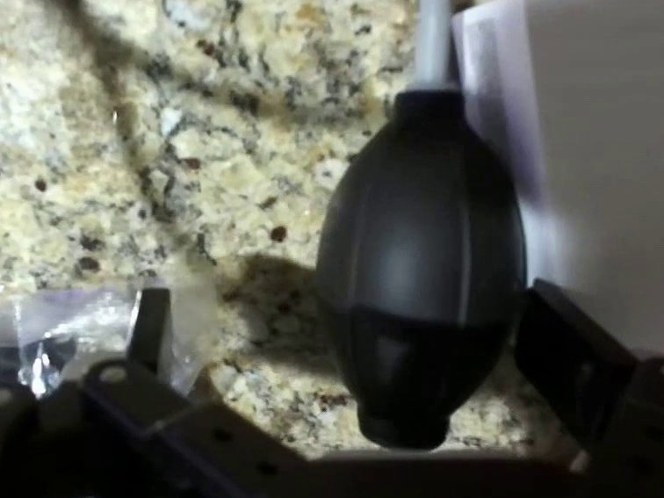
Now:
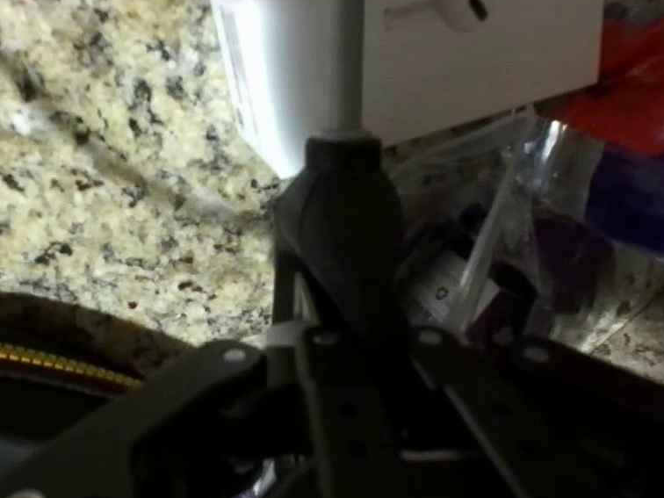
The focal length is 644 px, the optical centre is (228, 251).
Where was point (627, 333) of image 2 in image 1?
out of view
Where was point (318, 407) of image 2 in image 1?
on the gripper
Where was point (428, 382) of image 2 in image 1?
on the gripper
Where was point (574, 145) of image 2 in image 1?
out of view
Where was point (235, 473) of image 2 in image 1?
on the gripper
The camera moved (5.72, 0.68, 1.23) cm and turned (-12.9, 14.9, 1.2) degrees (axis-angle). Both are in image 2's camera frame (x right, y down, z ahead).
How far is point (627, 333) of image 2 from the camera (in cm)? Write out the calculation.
In image 1: out of view, so can't triangulate
Depth by eye ≈ 30.5 cm
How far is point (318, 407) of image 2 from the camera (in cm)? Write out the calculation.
In image 1: it moves with the camera, so can't triangulate
Depth by eye ≈ 9.8 cm
